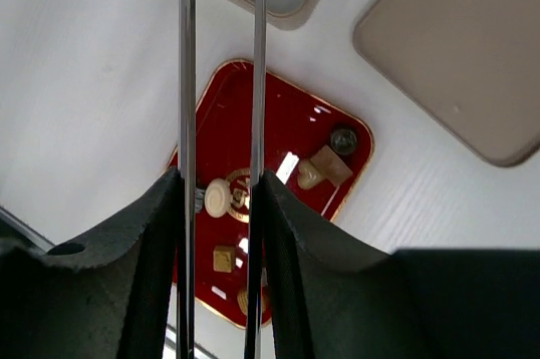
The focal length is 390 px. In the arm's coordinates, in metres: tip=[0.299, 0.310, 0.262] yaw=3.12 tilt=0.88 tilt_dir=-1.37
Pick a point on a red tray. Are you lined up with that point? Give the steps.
Red tray: at (300, 120)
Going straight down, the gripper lands at: (287, 142)
Error right in the image ≈ 0.013 m
Error up in the image ≈ 0.021 m
Image right, in the arm's axes = (cos(yaw), sin(yaw)) = (cos(3.12), sin(3.12)) = (-1.000, 0.022)
Image up, in the arm's axes = (-sin(yaw), cos(yaw)) = (-0.022, -1.000)
Move = error right · image right + error up · image up = 0.013 · (-1.000, 0.022) + 0.021 · (-0.022, -1.000) = (-0.013, -0.021) m
Goal = tip + move = (0.299, 0.310) + (-0.013, -0.021) = (0.286, 0.289) m
Distance to move = √((-0.013)² + (-0.021)²) = 0.025 m
Lined up (within 0.02 m)? 0.025 ≥ 0.02, so no
